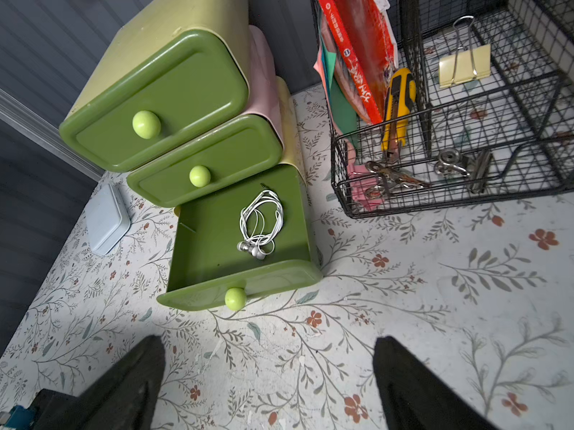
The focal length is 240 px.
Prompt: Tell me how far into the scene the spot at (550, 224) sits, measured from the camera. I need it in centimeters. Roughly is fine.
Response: 22cm

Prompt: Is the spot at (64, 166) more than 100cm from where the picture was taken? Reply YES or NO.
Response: NO

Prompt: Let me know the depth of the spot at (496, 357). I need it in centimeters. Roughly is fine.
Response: 20cm

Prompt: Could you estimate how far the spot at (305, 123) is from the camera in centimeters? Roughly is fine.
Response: 43cm

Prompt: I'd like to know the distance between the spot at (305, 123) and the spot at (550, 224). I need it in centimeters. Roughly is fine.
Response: 32cm

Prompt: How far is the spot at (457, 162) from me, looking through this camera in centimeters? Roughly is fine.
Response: 26cm

